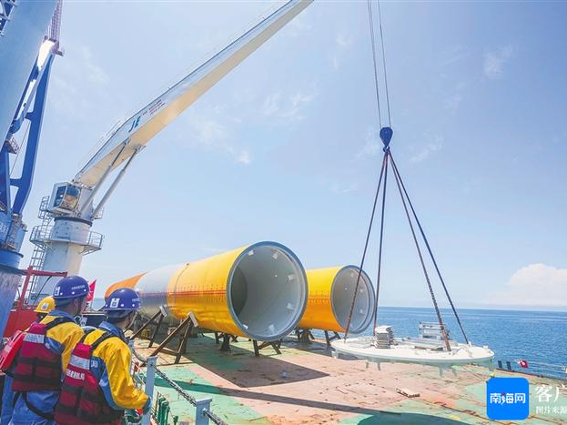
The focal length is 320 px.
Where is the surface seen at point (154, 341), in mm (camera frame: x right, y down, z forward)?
(-6779, 6801, 16778)

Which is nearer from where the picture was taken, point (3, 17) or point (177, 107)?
point (3, 17)

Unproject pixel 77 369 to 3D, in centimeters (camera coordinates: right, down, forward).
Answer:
(-206, 157, 322)

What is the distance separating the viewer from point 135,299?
12.9 ft

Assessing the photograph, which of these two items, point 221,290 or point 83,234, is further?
point 83,234

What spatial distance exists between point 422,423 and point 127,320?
6.56 meters

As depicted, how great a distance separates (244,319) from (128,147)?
1325cm

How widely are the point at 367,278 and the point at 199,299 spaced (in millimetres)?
8843

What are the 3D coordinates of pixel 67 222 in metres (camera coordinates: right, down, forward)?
(-13.97, 0.66, 20.83)

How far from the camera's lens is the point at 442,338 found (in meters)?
7.75

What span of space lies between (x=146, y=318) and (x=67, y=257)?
7052mm

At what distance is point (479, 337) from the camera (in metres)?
71.2

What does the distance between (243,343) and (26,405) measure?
536 inches

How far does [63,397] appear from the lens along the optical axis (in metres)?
3.25

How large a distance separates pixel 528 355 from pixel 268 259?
160 ft

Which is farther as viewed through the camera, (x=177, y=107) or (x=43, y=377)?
(x=177, y=107)

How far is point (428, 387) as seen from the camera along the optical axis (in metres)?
9.42

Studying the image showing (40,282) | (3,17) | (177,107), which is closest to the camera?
(3,17)

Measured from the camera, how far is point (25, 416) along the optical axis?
3705mm

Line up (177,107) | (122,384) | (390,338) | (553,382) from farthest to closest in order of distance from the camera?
1. (177,107)
2. (553,382)
3. (390,338)
4. (122,384)

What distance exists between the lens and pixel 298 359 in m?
13.2

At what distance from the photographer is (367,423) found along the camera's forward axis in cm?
673

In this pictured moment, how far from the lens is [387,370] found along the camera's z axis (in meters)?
11.4
